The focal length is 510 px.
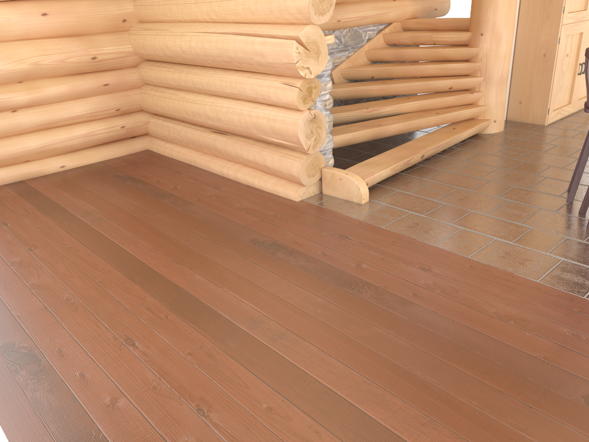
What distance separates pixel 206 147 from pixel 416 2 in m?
3.79

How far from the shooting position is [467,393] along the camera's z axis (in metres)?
2.57

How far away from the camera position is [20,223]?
492 centimetres

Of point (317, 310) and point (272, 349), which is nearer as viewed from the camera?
point (272, 349)

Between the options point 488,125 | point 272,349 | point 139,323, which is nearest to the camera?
point 272,349

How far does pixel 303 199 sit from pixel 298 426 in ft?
9.57

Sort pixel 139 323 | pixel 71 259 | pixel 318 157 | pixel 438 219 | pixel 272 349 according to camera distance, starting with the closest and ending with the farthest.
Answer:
pixel 272 349 → pixel 139 323 → pixel 71 259 → pixel 438 219 → pixel 318 157

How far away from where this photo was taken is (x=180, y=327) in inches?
127

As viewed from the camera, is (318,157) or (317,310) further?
(318,157)

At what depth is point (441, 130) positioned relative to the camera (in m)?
6.45

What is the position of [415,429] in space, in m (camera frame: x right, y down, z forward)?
(0.56, 0.97, 2.38)

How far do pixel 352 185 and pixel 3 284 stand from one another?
306 centimetres

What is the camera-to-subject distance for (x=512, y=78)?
7298 mm

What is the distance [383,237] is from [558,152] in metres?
3.14

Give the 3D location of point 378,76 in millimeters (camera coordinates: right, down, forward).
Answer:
(1117, -1924, 6810)

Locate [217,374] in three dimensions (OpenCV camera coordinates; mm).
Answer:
(-422, 842, 2803)

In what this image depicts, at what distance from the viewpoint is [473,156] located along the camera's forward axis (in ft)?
19.9

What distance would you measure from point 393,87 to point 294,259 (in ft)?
11.4

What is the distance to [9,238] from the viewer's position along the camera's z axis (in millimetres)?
4608

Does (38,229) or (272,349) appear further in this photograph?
(38,229)

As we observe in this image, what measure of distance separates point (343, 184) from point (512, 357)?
2550 mm

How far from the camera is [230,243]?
4.27 meters

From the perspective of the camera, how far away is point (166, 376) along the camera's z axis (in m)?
2.81
